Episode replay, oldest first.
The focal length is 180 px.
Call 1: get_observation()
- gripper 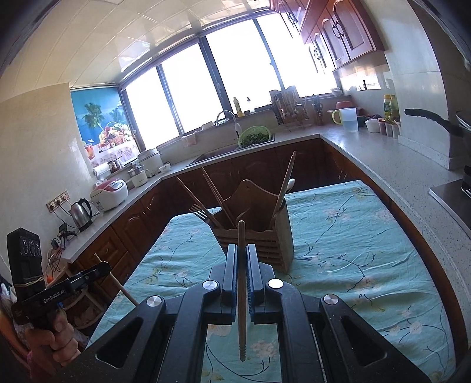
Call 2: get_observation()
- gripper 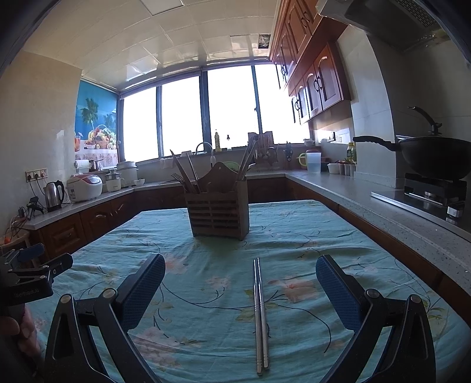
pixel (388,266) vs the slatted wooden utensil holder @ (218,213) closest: Pixel (388,266)
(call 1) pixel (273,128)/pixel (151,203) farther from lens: Pixel (273,128)
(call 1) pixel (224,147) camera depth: 2.03 m
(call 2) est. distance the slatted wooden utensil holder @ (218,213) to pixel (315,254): 0.22 m
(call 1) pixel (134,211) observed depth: 1.20 m
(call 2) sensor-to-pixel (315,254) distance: 0.29 m
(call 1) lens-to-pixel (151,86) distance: 1.93 m
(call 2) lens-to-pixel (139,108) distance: 2.16 m
